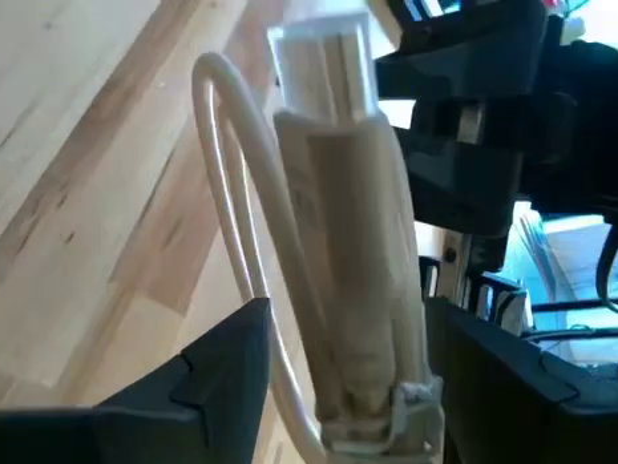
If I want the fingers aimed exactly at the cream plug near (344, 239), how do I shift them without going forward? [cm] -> 0.5 cm to the left and 2.8 cm up
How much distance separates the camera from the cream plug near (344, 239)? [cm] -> 7.8 cm
